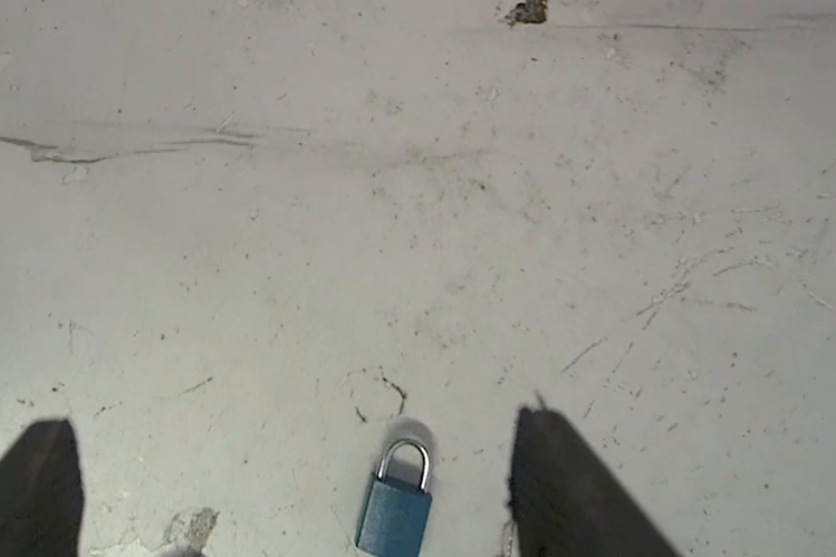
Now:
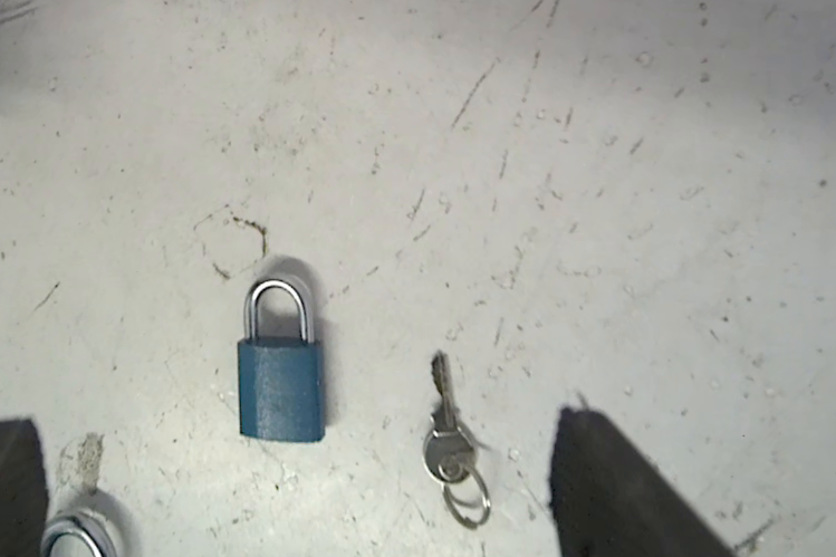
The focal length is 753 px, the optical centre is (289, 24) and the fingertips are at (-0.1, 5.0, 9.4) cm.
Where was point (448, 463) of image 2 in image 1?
out of view
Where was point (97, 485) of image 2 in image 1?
[202, 550]
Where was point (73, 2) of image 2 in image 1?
[292, 156]
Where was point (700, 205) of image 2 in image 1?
[697, 477]
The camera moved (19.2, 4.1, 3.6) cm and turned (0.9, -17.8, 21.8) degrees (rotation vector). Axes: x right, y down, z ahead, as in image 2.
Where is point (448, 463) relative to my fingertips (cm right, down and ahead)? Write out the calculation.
In image 1: out of view, so can't triangulate
Estimated depth ≈ 20.4 cm
Right of the camera ≈ 4.3 cm
Down from the camera ≈ 11.2 cm
From the fingertips = (right, down, depth) - fingertips = (4.3, 11.2, 20.4) - (-0.1, 5.0, 9.4) = (4.4, 6.2, 11.0) cm
Between the fingers? no
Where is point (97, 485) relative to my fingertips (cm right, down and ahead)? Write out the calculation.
In image 1: (202, 550)
Lens distortion: small
With the camera's turn undone = (202, 550) rotated by (-0.9, 17.8, -21.8) degrees = (653, 546)
Shift in x = 653 - 97 = 556 px
Pixels from centre = 653 - 289 = 364 px
Depth = (focal length × move right - pixels from centre × move ahead) / shift = (753 × 19.2 - 364 × 3.6) / 556 = (14457.6 - 1310.4) / 556 = 13147.2 / 556 = 23.6 cm
Right of the camera ≈ -6.0 cm
Down from the camera ≈ 13.5 cm
From the fingertips = (right, down, depth) - fingertips = (-6.0, 13.5, 23.6) - (-0.1, 5.0, 9.4) = (-5.9, 8.5, 14.2) cm
Between the fingers? no
